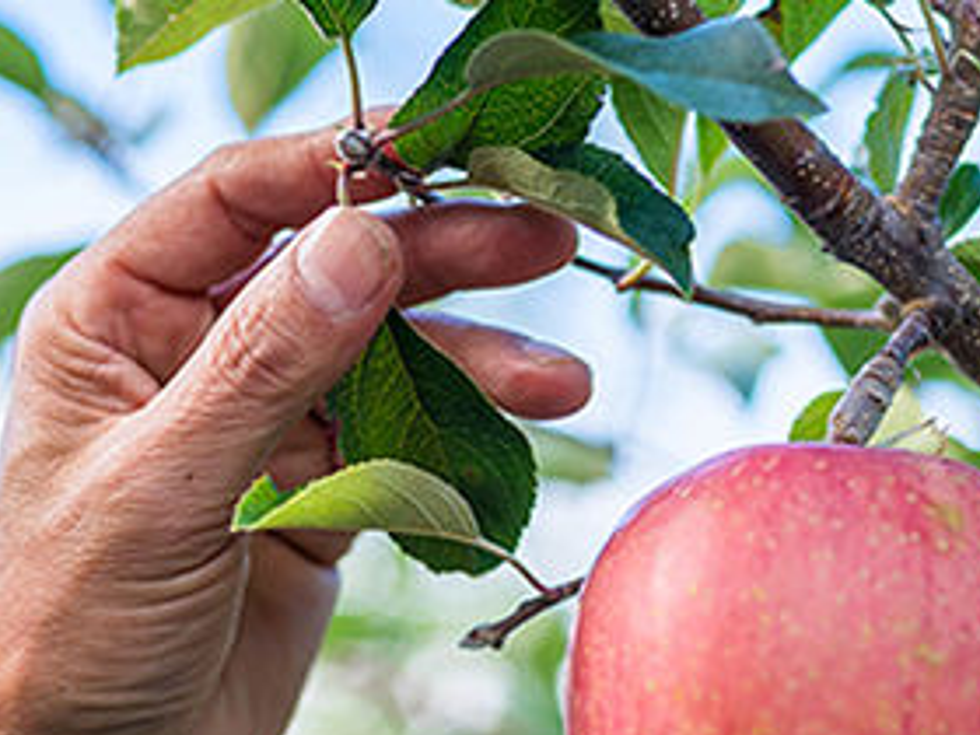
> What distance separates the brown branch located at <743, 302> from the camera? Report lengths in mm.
approx. 500 millimetres
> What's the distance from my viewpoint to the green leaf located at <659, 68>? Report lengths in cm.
approx. 40.6 centimetres
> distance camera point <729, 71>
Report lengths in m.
approx. 0.401 metres
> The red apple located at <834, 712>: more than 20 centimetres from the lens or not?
yes
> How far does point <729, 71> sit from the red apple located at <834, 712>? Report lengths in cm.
approx. 9.8 centimetres
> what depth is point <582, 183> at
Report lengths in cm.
approx. 45.1 centimetres
